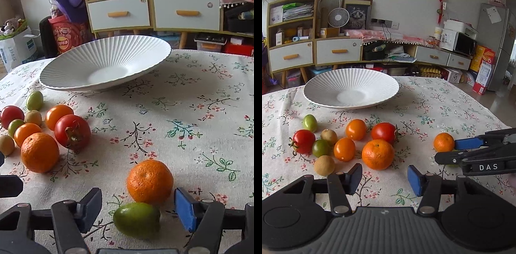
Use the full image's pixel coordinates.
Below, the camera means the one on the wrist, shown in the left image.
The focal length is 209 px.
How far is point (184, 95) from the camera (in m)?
0.275
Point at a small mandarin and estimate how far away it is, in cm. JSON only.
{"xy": [150, 181], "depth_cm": 15.1}
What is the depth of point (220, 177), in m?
0.172
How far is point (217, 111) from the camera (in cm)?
23.7
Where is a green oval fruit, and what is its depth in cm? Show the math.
Position in the image: (137, 219)
Endpoints: (112, 220), (159, 221)
Span in the image = sqrt((159 - 112)**2 + (221 - 220)**2) = 47 px
True span ~ 3.3 cm
Distance from the camera = focal length * true span / span in the image = 209 * 3.3 / 47 = 14.7 cm
